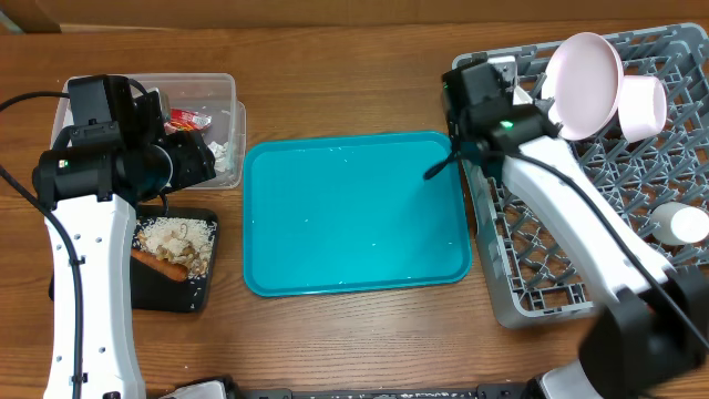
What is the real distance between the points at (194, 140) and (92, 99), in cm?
15.8
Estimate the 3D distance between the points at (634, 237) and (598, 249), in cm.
3.5
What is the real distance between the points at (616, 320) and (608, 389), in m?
0.096
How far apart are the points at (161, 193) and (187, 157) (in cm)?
5.8
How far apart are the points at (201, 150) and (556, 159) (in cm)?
42.3
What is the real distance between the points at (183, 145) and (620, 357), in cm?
52.0
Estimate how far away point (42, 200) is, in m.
0.442
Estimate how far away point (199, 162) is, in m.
0.648
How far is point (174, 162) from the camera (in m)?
0.619
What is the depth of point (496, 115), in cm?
60.4
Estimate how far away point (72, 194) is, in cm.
44.4
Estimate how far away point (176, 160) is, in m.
0.626
